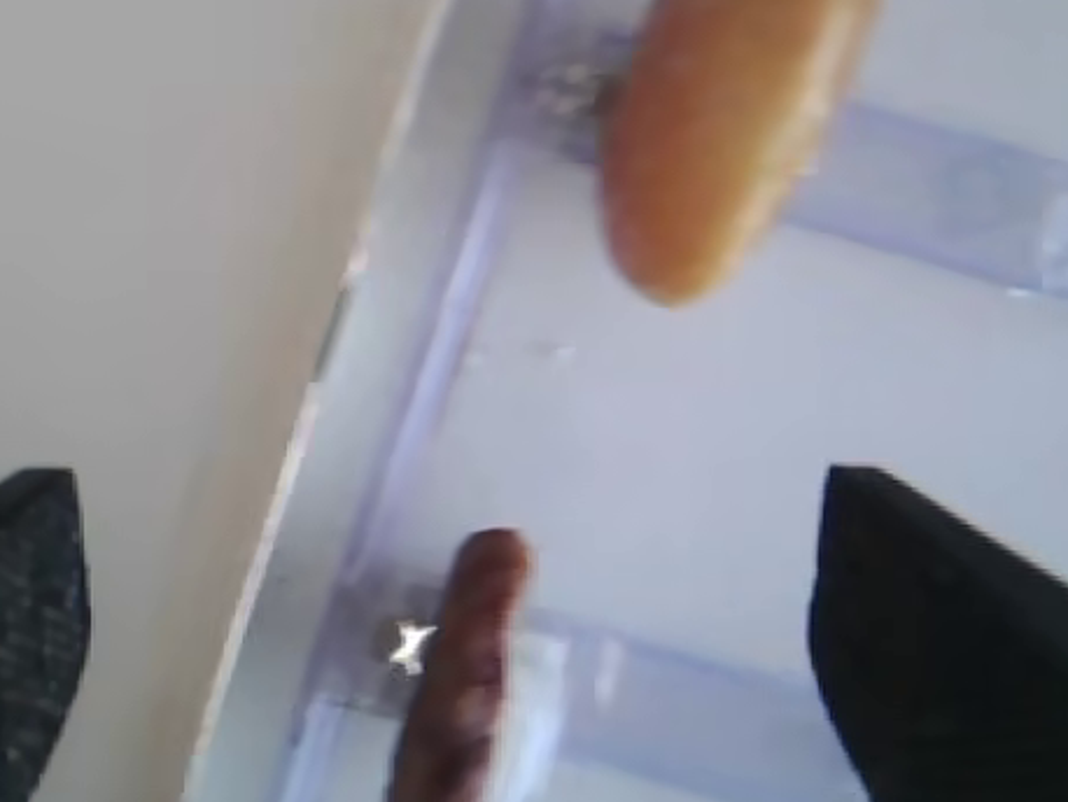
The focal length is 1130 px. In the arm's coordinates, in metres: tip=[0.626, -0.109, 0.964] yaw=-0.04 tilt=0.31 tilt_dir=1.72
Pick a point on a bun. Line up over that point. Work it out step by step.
Bun: at (763, 8)
Where the gripper would land: (482, 357)
Offset right in the picture: about 0.050 m
Offset up in the picture: about 0.073 m
Picture right, in the arm's axes = (cos(yaw), sin(yaw)) = (cos(-0.04), sin(-0.04)) = (0.999, -0.040)
Picture up, in the arm's axes = (-sin(yaw), cos(yaw)) = (0.040, 0.999)
Move = offset right * picture right + offset up * picture up = 0.050 * (0.999, -0.040) + 0.073 * (0.040, 0.999) = (0.053, 0.071) m
Target = tip + move = (0.626, -0.109) + (0.053, 0.071) = (0.679, -0.038) m
Length of the move = sqrt(0.053^2 + 0.071^2) = 0.089 m
Already lined up (within 0.02 m)? 0.089 >= 0.02, so no
